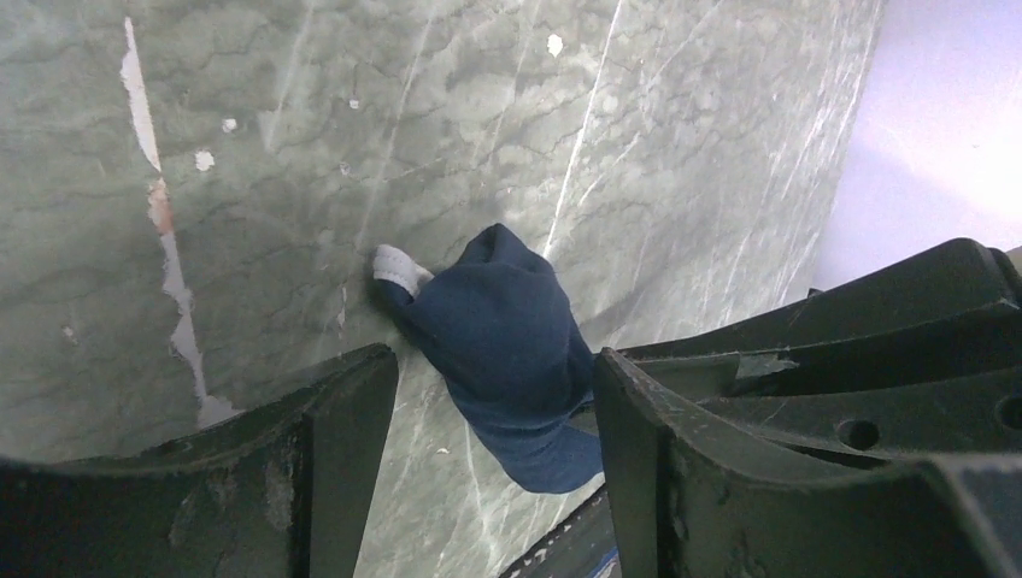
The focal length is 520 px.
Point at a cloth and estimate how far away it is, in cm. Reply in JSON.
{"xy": [483, 313], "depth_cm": 14.4}
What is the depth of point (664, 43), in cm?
21.3
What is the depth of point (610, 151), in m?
0.206
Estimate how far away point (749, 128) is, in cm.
30.7
